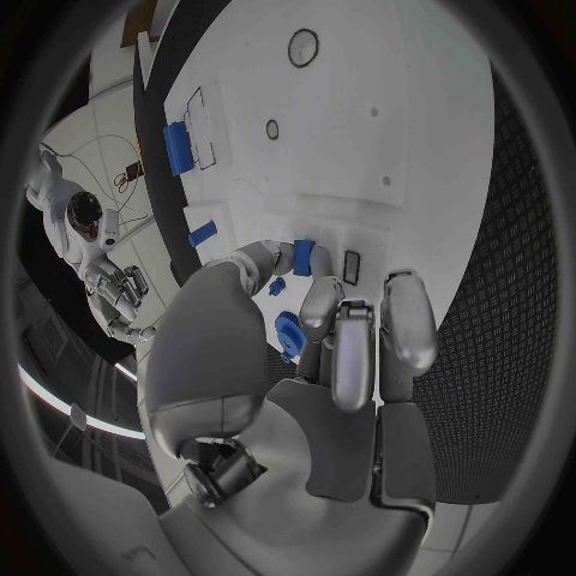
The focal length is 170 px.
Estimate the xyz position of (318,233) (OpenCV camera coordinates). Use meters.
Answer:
(0.020, -0.034, 0.119)

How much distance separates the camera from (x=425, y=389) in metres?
0.12

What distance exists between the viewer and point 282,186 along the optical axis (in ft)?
0.38

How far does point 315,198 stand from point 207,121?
129mm

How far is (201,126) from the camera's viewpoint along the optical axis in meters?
0.12

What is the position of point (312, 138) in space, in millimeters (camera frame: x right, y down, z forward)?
(13, -76, 85)

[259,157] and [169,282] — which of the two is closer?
[259,157]

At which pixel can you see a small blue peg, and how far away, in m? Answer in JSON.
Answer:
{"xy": [301, 255], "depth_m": 0.124}

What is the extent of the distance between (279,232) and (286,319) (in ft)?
0.25

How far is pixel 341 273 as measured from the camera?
0.12 metres

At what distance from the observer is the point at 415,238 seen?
0.262 ft

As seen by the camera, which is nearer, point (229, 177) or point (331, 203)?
point (331, 203)

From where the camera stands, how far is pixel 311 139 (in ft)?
0.28

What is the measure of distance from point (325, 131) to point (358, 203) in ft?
0.14

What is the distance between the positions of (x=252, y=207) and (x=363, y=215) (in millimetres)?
110

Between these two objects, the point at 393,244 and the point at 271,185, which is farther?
the point at 271,185

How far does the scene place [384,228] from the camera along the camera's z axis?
0.09m

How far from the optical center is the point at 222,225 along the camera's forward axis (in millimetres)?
188
